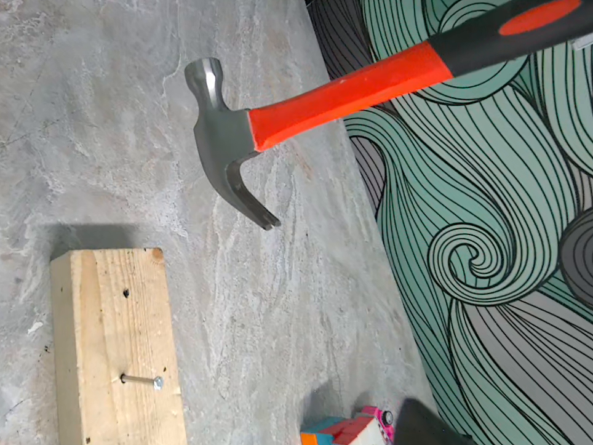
The estimated depth of the spot at pixel column 141, row 336 from the camera is 0.281 metres.
When the spot at pixel column 472, row 337 and the spot at pixel column 323, row 227 are compared by camera distance, the farther is the spot at pixel column 472, row 337.
The range from the camera to the spot at pixel column 453, row 424 is 0.730 metres.
